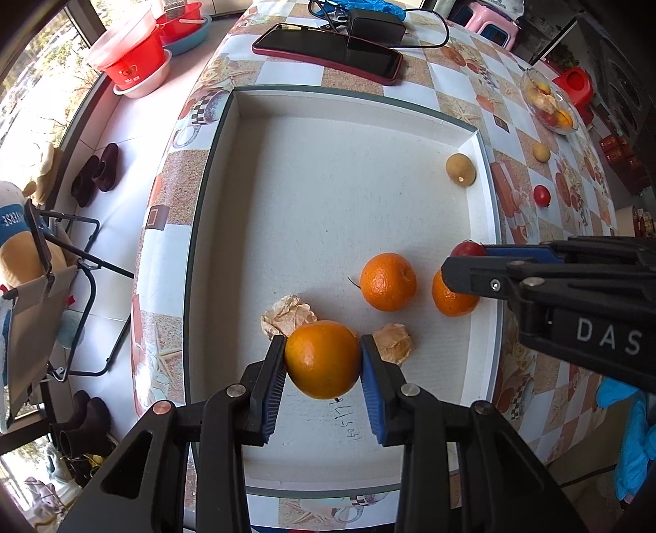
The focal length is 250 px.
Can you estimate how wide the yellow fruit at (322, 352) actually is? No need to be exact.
3 centimeters
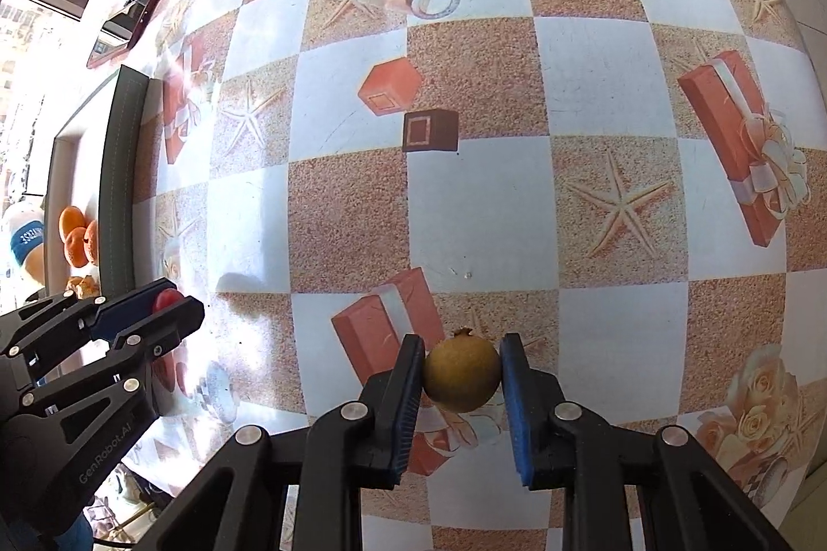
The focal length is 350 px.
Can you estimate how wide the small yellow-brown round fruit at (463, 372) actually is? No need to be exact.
3 centimeters
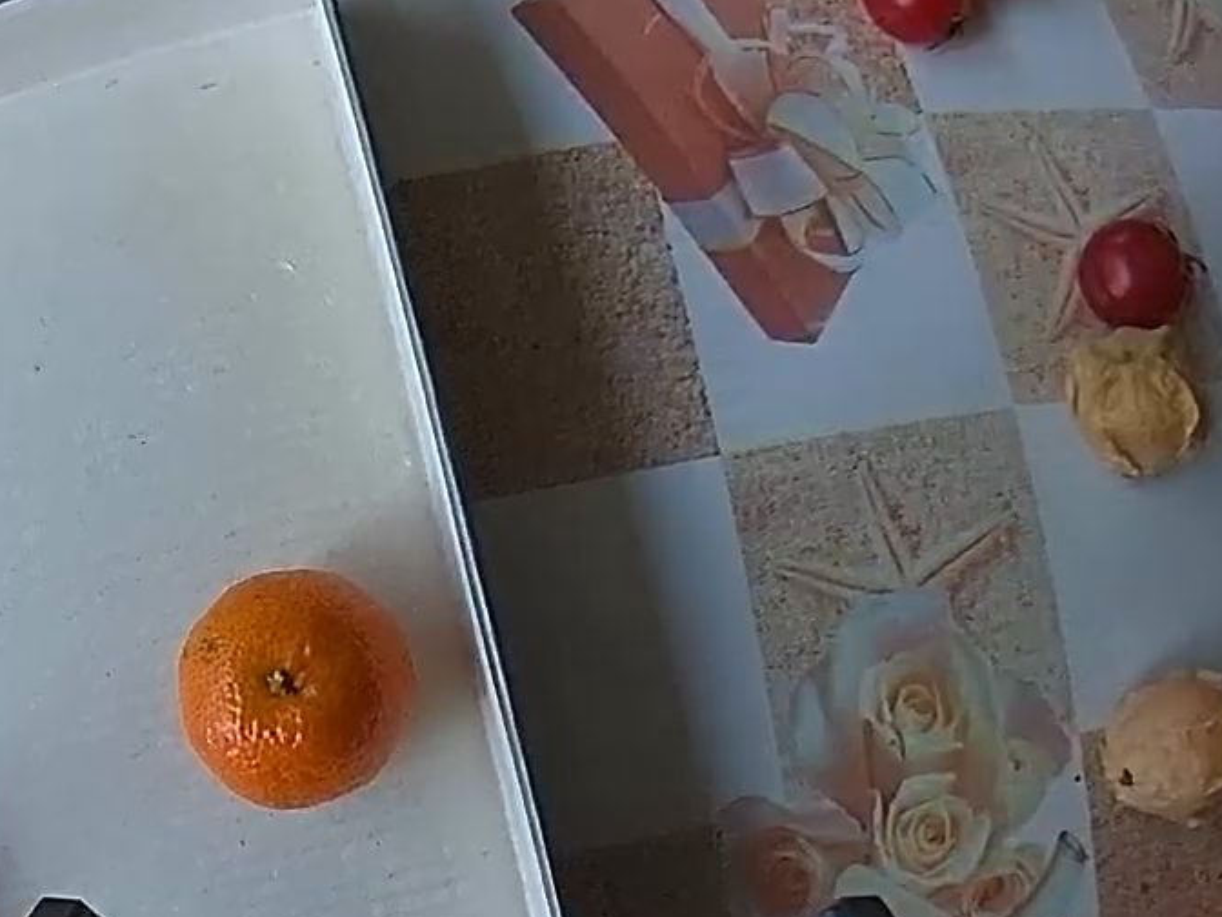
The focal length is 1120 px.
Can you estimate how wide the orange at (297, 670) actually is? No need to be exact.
4 centimeters
